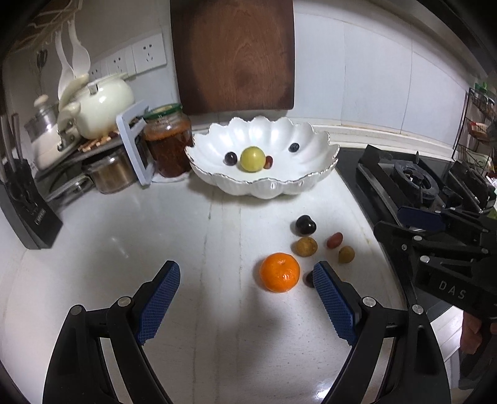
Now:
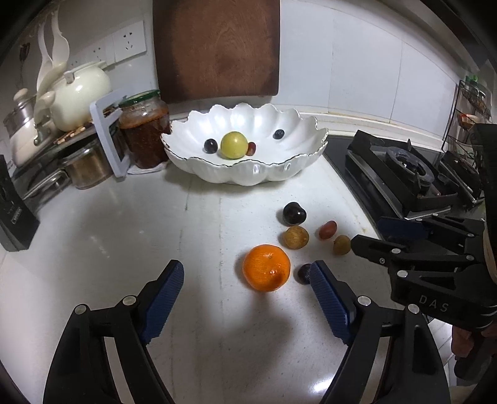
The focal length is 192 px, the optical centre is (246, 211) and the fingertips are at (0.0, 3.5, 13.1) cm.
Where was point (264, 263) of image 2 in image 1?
[278, 268]
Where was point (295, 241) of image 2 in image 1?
[305, 250]
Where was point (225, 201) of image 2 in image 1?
[245, 211]
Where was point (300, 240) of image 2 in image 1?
[309, 249]
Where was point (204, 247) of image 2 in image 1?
[226, 253]
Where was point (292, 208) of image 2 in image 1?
[303, 220]
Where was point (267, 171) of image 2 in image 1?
[283, 187]
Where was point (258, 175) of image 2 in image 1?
[275, 190]
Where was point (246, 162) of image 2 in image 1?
[264, 180]
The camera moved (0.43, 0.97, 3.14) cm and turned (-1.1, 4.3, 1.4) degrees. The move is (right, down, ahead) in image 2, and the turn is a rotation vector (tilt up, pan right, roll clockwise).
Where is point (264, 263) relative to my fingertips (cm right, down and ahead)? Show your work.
Match in image 1: (278, 268)
Lens distortion: small
With the camera's turn undone = (278, 268) rotated by (1.1, -4.3, -1.4) degrees = (265, 263)
Parallax in x = 265 − 264 = 1 px, too small to triangulate
Depth by eye ≈ 16.0 cm
Right of the camera ≈ 1.6 cm
Down from the camera ≈ 4.5 cm
From the fingertips = (right, down, depth) − fingertips = (1.6, 4.5, 16.0) − (0.0, 3.5, 13.1) = (1.6, 1.0, 2.9) cm
Would closing now pinch that exact spot? no
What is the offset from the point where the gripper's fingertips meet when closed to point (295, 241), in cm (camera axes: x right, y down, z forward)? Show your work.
Match in image 1: (305, 250)
Lens distortion: small
With the camera's turn undone = (305, 250) rotated by (1.1, -4.3, -1.4) degrees = (290, 244)
Parallax in x = 290 − 295 = -5 px, too small to triangulate
Depth by eye ≈ 19.6 cm
Right of the camera ≈ 5.2 cm
Down from the camera ≈ 3.3 cm
From the fingertips = (right, down, depth) − fingertips = (5.2, 3.3, 19.6) − (0.0, 3.5, 13.1) = (5.2, -0.2, 6.5) cm
Would closing now pinch that exact spot? no
